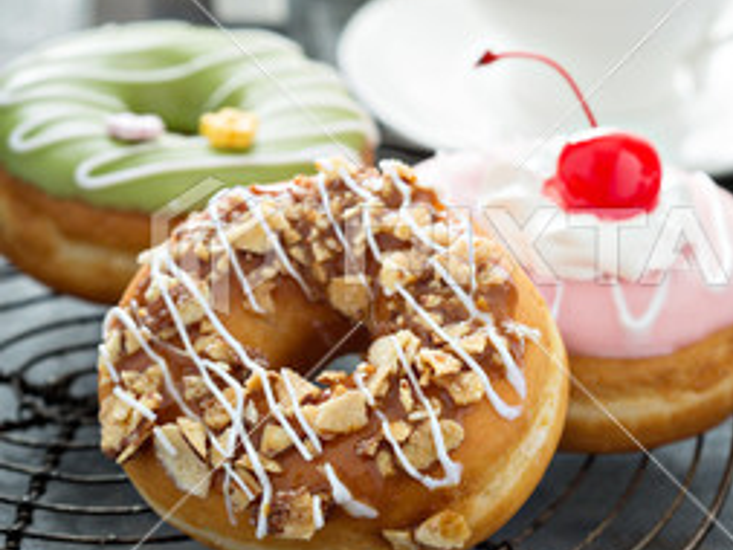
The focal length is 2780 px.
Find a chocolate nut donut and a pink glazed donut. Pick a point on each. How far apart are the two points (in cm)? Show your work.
Chocolate nut donut: at (331, 429), depth ~ 58.7 cm
Pink glazed donut: at (633, 285), depth ~ 63.2 cm
Gap across the image ~ 7.3 cm
Depth gap = 63.2 - 58.7 = 4.5 cm
Total distance = sqrt(gap across the image**2 + depth gap**2) = sqrt(7.3**2 + 4.5**2) = 8.6 cm
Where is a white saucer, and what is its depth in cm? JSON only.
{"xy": [473, 108], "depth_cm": 78.0}
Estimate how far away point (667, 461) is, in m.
0.661
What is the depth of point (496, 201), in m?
0.647
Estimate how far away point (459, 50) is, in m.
0.803
